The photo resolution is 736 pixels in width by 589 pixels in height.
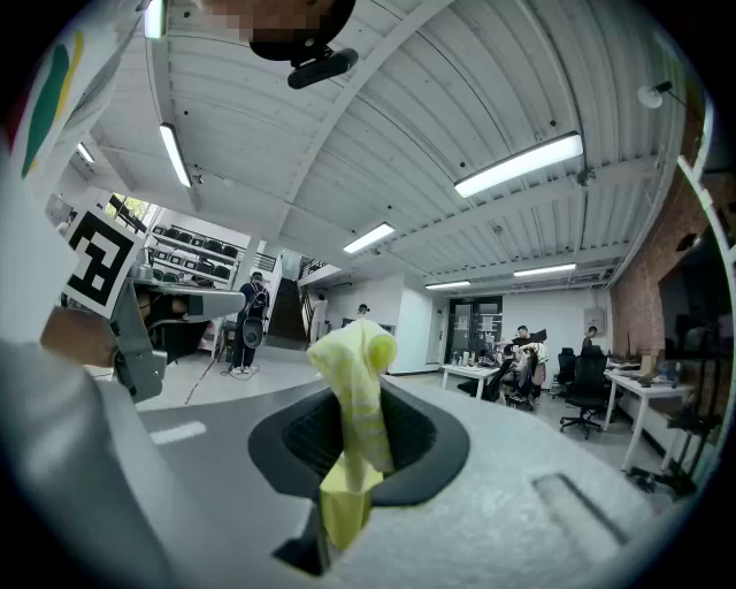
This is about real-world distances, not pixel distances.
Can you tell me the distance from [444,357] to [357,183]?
5.503 metres

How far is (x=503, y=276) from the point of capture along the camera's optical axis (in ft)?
12.111

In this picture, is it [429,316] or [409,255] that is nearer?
[409,255]

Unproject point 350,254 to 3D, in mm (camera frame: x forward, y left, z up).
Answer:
(4365, 354, 870)

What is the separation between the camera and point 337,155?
167.0 centimetres

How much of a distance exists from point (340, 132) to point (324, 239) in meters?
2.516

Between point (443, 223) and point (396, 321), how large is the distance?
2.733 meters

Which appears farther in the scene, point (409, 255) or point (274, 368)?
point (409, 255)

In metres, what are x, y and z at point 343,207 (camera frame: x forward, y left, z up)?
(2.599, 0.330, 1.292)

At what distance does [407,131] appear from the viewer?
1.264 metres

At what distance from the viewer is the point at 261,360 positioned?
3.206m

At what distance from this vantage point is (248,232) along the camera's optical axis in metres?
3.301

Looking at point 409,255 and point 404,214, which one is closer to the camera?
point 404,214

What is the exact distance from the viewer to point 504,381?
247.1cm

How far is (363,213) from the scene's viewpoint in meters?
2.659

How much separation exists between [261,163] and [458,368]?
3.819m

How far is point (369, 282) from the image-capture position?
5534mm
